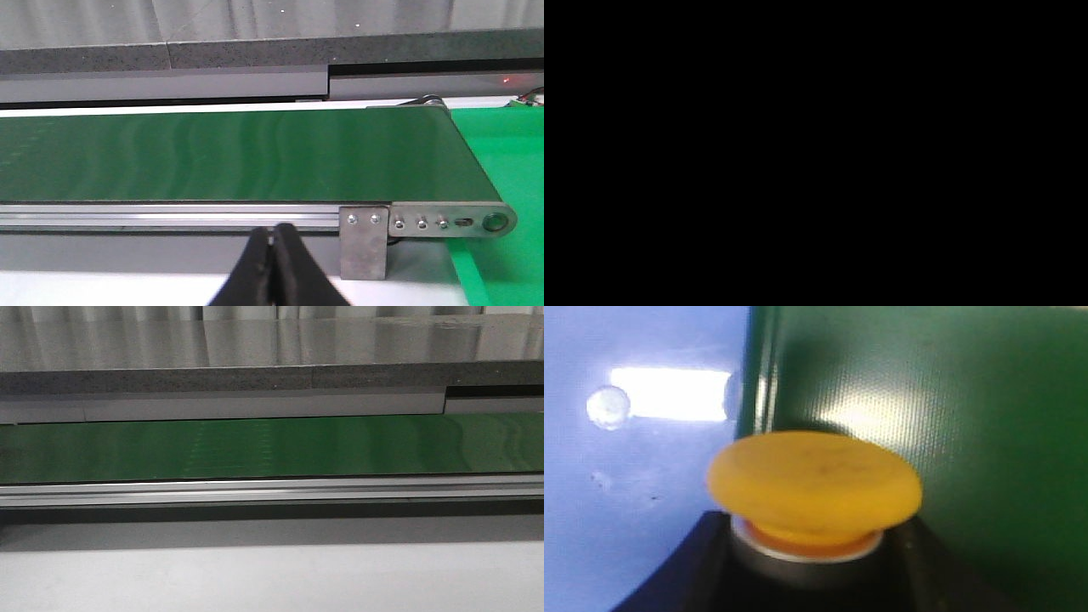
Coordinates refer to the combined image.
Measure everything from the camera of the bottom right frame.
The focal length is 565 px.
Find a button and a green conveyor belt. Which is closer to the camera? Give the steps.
Button: at (813, 482), depth: about 10.9 cm
Green conveyor belt: at (991, 502), depth: about 15.7 cm
Depths: 10.9 < 15.7
Closer: button
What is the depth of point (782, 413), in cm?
15.6
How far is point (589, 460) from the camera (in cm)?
21.7
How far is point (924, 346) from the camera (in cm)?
15.6
